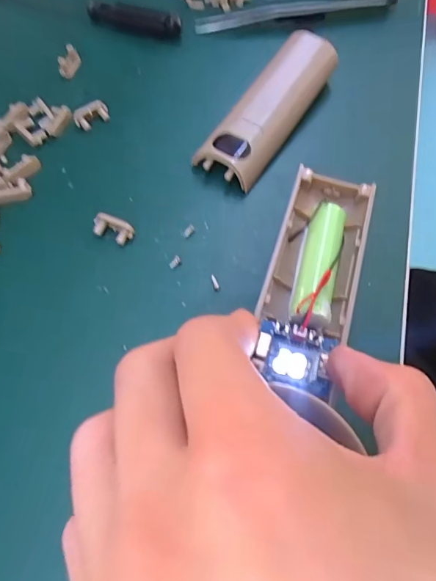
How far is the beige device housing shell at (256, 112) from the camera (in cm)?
22.9
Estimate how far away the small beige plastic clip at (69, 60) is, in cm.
24.6
